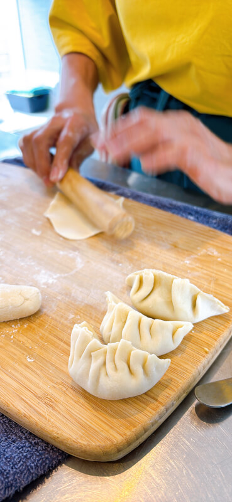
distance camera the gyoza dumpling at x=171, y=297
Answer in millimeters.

About 550mm from the camera.

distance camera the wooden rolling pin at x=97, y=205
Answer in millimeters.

About 669mm from the camera.

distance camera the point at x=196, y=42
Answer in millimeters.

About 626mm from the camera.

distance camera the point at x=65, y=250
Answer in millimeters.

About 651mm from the camera.

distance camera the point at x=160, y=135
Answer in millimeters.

About 577mm from the camera.

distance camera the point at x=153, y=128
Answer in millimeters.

About 576mm from the camera.

